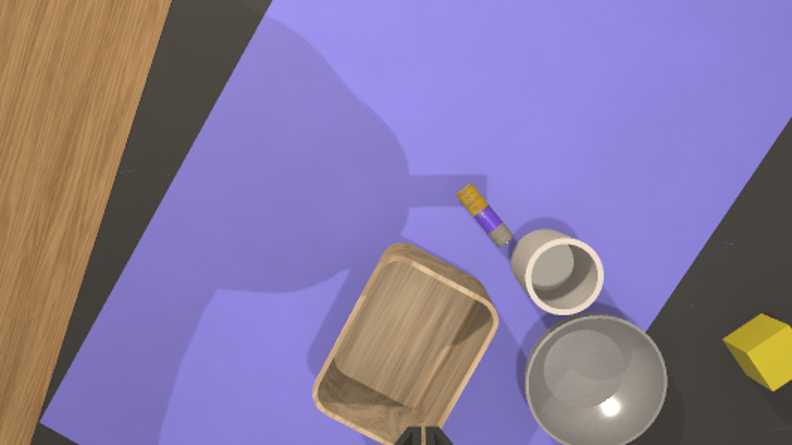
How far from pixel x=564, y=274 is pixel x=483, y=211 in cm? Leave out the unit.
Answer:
7.8
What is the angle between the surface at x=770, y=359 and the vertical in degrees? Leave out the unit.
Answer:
90
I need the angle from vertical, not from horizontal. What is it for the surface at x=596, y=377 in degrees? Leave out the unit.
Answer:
90
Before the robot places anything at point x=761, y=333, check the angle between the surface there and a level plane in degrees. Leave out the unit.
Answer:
89
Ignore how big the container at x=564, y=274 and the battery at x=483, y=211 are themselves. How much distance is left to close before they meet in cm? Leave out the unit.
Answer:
0.7
